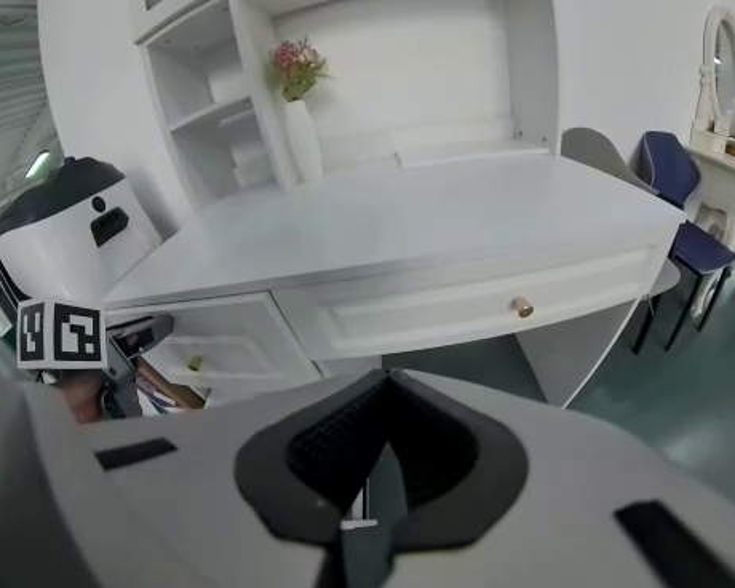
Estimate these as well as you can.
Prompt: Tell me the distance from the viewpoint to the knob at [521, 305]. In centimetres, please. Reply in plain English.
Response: It's about 25.9 cm away.

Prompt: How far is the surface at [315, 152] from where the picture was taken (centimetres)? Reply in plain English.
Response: 56.0 cm or so.

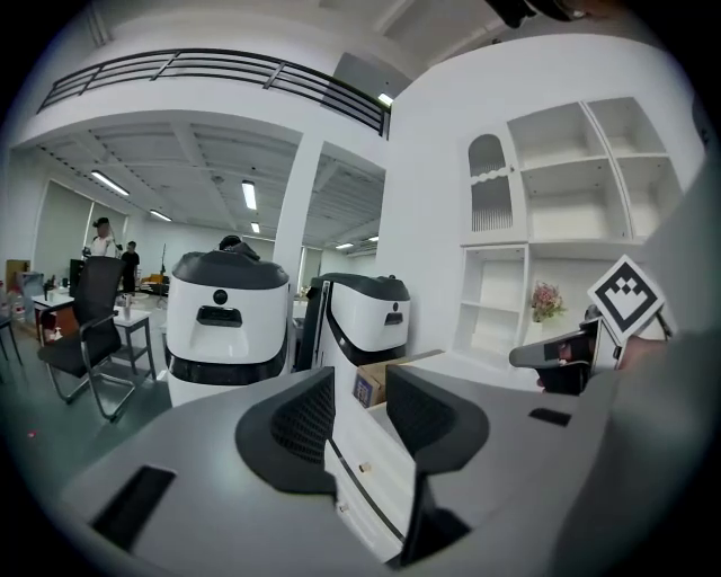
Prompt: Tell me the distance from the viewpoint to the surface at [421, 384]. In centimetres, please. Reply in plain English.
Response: It's about 8.2 cm away.

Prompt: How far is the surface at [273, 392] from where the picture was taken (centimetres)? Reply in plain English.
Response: 7.2 cm or so.

